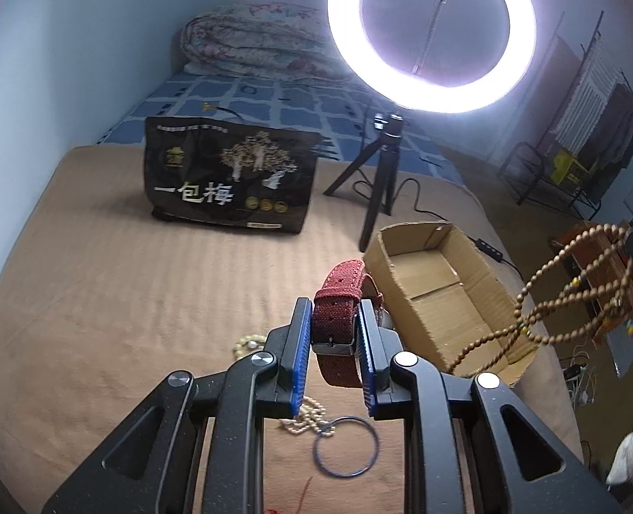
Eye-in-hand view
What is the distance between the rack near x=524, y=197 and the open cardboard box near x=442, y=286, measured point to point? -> 168.8 cm.
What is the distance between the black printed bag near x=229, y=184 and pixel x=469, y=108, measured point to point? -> 33.6 cm.
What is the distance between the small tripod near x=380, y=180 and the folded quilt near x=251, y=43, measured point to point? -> 84.2 cm.
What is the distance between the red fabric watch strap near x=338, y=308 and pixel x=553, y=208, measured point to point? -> 269.6 cm.
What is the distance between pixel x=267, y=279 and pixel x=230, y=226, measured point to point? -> 10.3 cm.
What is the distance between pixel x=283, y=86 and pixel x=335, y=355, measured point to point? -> 100.6 cm.
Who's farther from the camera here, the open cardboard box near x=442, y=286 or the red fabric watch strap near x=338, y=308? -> The open cardboard box.
